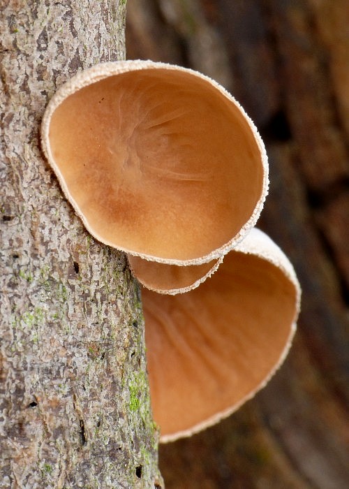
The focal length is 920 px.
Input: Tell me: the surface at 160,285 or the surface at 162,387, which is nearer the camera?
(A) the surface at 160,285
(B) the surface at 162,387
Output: (A) the surface at 160,285
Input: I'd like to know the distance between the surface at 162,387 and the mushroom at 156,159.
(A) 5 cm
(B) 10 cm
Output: (A) 5 cm
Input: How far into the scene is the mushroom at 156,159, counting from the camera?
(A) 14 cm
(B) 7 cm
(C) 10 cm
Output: (C) 10 cm
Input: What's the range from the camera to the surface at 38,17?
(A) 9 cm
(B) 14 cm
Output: (A) 9 cm
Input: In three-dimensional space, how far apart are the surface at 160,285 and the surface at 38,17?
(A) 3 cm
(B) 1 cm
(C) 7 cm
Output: (A) 3 cm
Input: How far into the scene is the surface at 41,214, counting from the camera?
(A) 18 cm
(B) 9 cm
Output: (B) 9 cm
